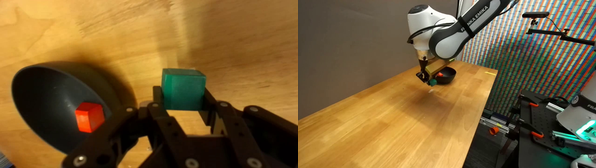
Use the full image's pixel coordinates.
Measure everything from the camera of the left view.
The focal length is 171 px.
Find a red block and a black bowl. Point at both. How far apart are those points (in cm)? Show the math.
Red block: pixel (89, 117), depth ≈ 27.5 cm
Black bowl: pixel (46, 100), depth ≈ 29.0 cm
Gap across the image ≈ 8.2 cm
Depth gap = 29.0 - 27.5 = 1.5 cm
Total distance = sqrt(gap across the image^2 + depth gap^2) = sqrt(8.2^2 + 1.5^2) = 8.3 cm
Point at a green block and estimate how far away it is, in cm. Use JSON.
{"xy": [184, 91], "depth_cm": 14.7}
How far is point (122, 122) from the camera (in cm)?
10.4
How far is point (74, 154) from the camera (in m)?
0.080
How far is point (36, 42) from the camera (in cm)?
27.0
